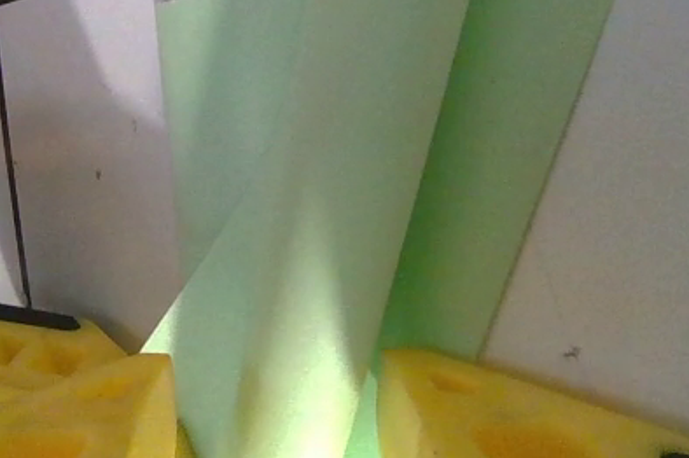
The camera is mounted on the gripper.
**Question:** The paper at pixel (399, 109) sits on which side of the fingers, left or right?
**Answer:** Right

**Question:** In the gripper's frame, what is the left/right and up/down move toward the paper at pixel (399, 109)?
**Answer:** Right: 1.4 centimeters; up: 3.9 centimeters

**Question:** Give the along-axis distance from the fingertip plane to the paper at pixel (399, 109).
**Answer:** Around 0.5 centimeters

